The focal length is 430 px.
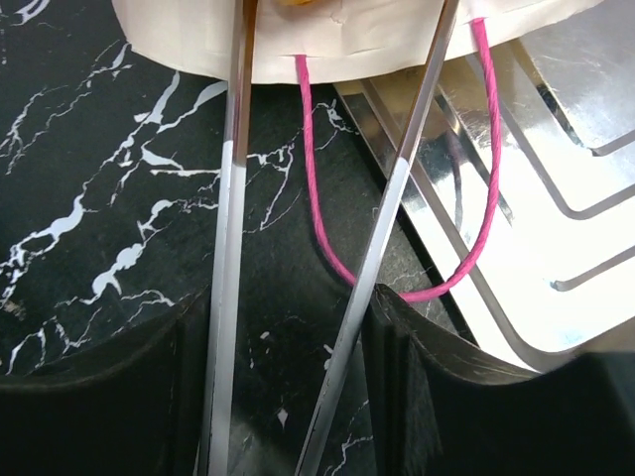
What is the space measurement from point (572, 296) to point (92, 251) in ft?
0.691

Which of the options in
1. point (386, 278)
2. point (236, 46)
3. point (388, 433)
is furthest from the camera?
point (386, 278)

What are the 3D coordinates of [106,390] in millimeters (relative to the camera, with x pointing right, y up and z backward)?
(-30, -22, -61)

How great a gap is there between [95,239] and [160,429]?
135mm

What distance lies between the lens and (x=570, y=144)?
0.193 meters

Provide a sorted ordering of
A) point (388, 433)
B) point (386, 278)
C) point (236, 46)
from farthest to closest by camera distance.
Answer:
1. point (386, 278)
2. point (236, 46)
3. point (388, 433)

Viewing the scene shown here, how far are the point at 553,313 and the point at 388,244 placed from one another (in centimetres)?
7.5

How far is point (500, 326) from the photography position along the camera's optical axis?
17.9 cm

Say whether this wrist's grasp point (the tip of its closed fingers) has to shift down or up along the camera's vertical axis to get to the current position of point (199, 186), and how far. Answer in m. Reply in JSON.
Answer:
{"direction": "up", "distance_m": 0.042}

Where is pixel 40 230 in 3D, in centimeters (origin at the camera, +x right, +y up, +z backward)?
(-12.7, 0.3, -19.4)

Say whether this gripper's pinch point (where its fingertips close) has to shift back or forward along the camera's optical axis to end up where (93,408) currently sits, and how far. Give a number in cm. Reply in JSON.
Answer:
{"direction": "back", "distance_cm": 9.3}

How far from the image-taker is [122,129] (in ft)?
0.658

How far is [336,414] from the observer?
0.584 feet

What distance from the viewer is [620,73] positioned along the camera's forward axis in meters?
0.197

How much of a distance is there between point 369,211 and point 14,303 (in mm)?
164

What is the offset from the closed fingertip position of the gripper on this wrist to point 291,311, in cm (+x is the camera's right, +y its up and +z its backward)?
(-0.2, -1.3, -3.6)

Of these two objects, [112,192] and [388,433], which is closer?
[388,433]

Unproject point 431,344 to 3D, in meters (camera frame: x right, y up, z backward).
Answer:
(0.024, -0.022, -0.089)

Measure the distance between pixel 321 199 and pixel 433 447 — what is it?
5.41 inches

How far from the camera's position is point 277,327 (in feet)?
0.604

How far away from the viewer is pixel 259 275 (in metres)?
0.188

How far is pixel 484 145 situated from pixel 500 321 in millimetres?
78

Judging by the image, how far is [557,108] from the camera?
0.195 m

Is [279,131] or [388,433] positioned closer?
[388,433]

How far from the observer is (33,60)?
0.208m

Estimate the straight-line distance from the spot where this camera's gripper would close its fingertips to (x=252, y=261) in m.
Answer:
0.045

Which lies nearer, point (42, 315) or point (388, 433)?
point (388, 433)
